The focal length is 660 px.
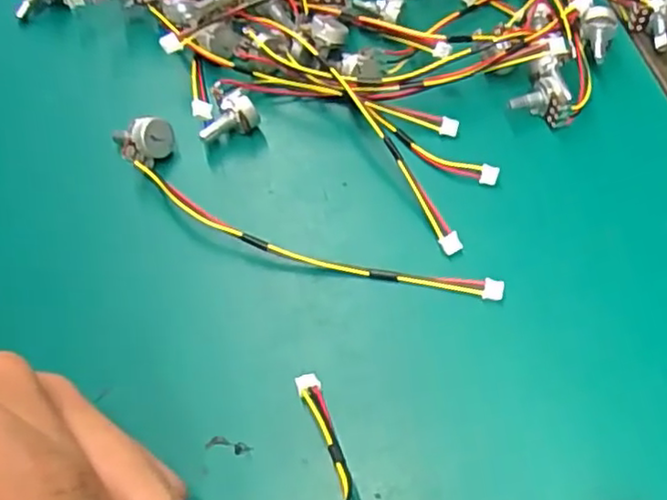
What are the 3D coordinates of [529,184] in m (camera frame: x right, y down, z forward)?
(0.082, -0.027, 0.265)

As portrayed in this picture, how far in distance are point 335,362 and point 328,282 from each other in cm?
3.2

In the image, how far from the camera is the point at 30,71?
0.33 m

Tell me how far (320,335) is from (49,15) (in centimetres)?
21.9

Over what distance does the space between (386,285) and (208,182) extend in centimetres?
9.1

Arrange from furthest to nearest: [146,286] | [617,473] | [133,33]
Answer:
[133,33] → [146,286] → [617,473]

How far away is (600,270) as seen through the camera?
0.24 metres

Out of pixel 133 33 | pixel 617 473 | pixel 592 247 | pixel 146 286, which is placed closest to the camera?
pixel 617 473

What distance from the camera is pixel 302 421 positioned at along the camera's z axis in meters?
0.23

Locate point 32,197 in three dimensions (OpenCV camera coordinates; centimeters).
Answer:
(-12.0, -2.2, 29.1)

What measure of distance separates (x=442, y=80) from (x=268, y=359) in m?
0.14

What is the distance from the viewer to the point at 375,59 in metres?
0.29

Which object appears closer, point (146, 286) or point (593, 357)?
point (593, 357)

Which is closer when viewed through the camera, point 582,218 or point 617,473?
point 617,473

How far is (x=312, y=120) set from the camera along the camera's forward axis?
0.30 m

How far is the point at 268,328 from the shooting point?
247mm

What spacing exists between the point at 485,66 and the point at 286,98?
8.9 centimetres

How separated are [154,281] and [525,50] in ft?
0.60

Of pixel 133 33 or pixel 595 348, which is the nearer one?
pixel 595 348

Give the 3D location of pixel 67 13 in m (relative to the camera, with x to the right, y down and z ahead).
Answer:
(-0.125, -0.114, 0.337)

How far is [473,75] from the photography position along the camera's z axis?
0.28m

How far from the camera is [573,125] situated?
276 millimetres

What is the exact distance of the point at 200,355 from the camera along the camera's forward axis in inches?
9.69
